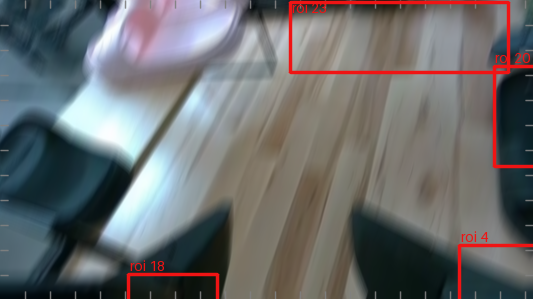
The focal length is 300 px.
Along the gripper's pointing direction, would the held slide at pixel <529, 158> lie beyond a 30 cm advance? nope
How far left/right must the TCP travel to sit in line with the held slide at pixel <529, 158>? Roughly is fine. 23 cm right
